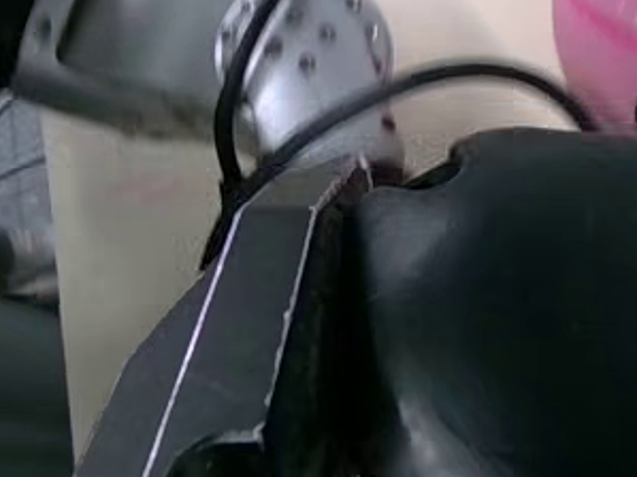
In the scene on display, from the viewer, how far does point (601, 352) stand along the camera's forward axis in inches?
2.65

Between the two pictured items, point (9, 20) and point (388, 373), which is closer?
point (388, 373)

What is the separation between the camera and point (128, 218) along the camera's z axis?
0.36m

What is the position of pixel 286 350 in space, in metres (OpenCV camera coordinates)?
(-0.002, 0.008, 0.067)

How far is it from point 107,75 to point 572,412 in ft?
0.76

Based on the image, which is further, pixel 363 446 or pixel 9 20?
pixel 9 20

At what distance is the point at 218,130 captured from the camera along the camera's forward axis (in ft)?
0.86

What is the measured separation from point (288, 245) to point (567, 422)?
0.092 feet

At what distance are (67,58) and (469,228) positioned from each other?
0.22 meters

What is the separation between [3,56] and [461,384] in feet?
0.77

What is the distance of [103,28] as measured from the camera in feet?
0.88

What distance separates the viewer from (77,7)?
0.867 feet

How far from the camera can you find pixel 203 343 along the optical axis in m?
0.07

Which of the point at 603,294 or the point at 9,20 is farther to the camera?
the point at 9,20

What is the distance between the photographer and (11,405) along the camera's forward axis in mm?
454

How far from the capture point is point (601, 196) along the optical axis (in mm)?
74

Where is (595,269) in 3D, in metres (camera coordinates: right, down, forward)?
(0.024, 0.003, 0.070)

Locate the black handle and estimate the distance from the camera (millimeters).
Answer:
[540, 369], 68 millimeters
